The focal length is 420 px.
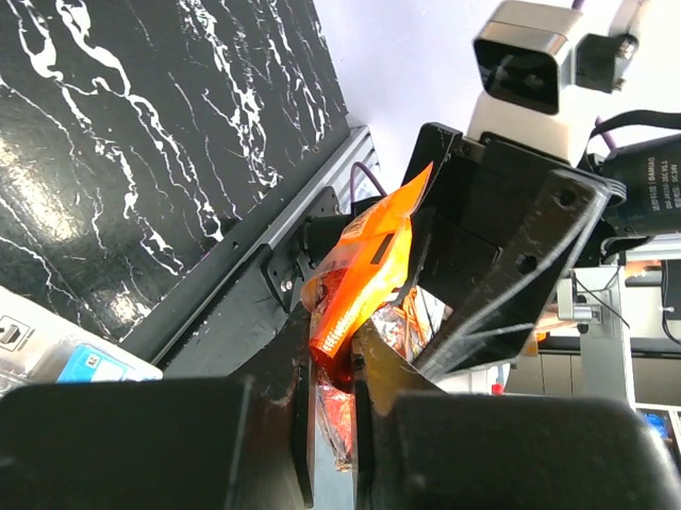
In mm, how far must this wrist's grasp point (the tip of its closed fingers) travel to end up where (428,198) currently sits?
98

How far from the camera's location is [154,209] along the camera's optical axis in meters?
0.334

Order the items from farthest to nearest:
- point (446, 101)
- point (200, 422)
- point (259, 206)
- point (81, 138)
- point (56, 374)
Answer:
point (446, 101)
point (259, 206)
point (81, 138)
point (56, 374)
point (200, 422)

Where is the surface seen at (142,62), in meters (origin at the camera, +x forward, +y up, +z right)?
(0.331, 0.159, -0.161)

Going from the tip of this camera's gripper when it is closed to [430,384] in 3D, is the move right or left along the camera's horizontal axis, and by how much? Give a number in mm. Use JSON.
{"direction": "right", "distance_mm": 19}

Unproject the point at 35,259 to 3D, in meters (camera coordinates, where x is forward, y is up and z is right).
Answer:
(0.253, 0.000, -0.189)

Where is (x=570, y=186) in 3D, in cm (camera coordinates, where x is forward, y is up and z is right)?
(17.4, 3.1, 9.6)

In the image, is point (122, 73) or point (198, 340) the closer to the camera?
point (122, 73)

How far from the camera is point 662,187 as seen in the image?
0.215 m

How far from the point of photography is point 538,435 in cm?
3.2

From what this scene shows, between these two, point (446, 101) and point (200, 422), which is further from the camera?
point (446, 101)

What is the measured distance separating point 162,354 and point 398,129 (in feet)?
1.833

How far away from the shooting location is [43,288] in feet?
0.841

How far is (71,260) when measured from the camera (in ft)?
0.894

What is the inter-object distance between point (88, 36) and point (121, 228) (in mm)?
138

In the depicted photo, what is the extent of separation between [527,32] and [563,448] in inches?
7.40

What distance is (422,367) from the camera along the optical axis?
0.597 feet

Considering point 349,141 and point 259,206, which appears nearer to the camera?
point 259,206

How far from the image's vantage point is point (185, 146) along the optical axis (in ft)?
1.203

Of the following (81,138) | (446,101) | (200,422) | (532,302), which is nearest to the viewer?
(200,422)

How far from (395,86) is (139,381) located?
2.374 ft

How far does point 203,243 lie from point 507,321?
0.275 meters

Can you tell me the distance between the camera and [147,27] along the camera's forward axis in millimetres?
338

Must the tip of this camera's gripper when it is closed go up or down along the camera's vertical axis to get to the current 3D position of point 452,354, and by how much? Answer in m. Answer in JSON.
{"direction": "down", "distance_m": 0.025}

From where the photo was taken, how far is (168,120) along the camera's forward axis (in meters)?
0.352

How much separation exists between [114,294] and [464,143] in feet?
0.846

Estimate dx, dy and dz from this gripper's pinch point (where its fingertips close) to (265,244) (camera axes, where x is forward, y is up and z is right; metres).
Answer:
(0.310, 0.035, -0.083)
